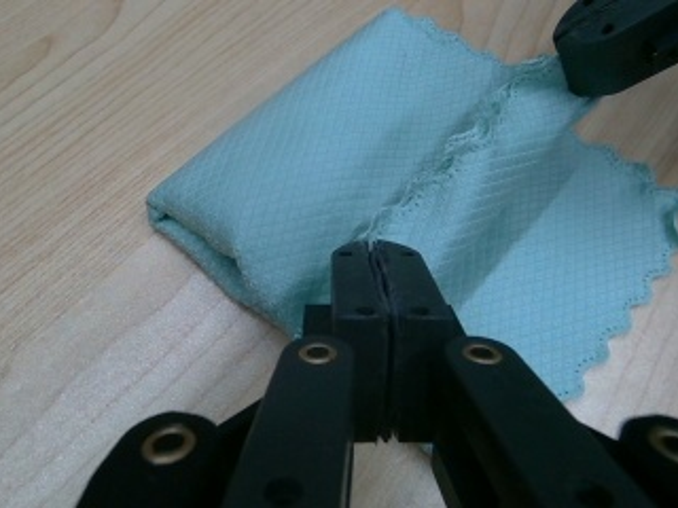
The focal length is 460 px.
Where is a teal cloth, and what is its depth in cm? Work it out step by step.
Position in the image: (412, 149)
Endpoints: (290, 84), (596, 361)
Span in the image = sqrt((596 - 290)^2 + (361 - 84)^2) = 413 px
Physical span ≈ 12.5 cm
Depth = focal length * physical span / span in the image = 460 * 12.5 / 413 = 13.9 cm
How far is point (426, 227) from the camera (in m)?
0.11
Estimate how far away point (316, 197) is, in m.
0.12
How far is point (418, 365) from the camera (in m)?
0.08
